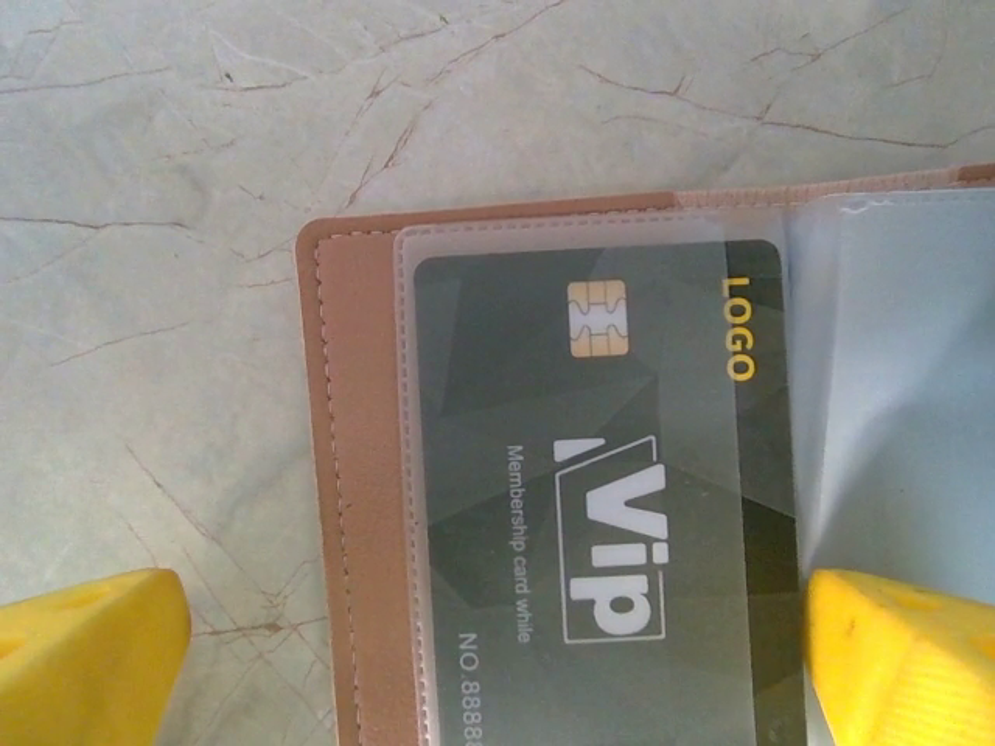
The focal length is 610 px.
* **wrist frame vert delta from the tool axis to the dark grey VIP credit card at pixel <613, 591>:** up: 0.5 cm
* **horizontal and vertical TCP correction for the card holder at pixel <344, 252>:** left: 2.4 cm, up: 4.7 cm
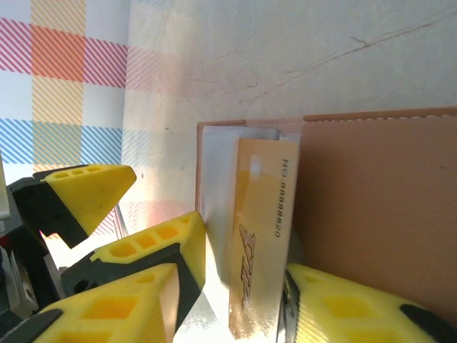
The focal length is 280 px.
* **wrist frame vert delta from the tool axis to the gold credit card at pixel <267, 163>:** up: 3.6 cm
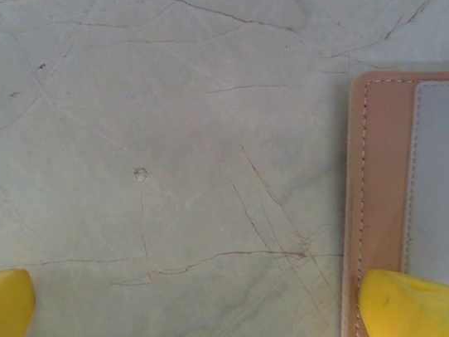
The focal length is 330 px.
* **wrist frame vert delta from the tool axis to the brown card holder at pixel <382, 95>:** up: 4.9 cm
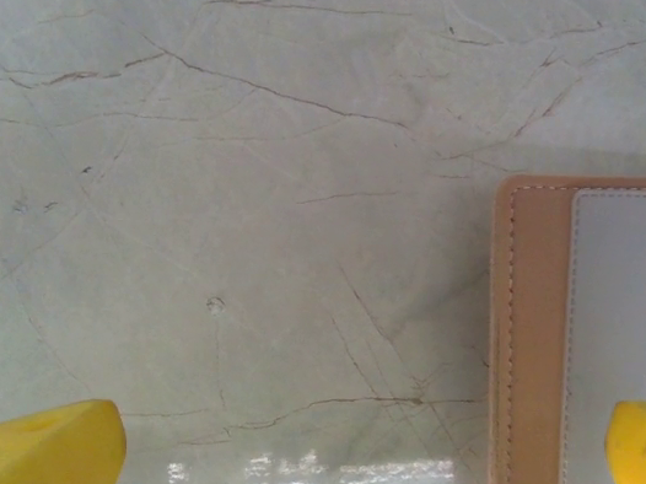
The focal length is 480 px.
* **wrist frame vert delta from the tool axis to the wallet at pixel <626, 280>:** up: 1.3 cm
